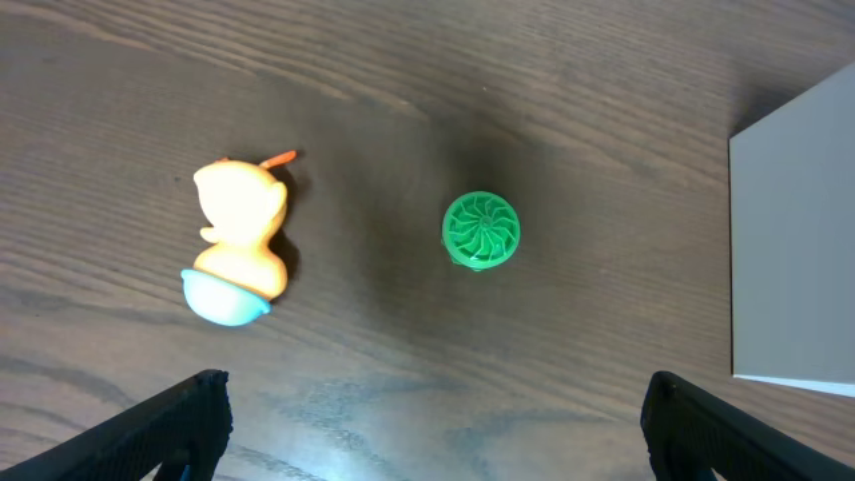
Prompt: Which object has less sideways clearance from the picture's left border, the green round toy at pixel (482, 233) or the yellow duck toy at pixel (235, 278)?
Response: The yellow duck toy.

Prompt: A lid slides in horizontally and hides the yellow duck toy at pixel (235, 278) only after hiding the green round toy at pixel (482, 233). From which side of the image does it enter: right or left?
Response: Right.

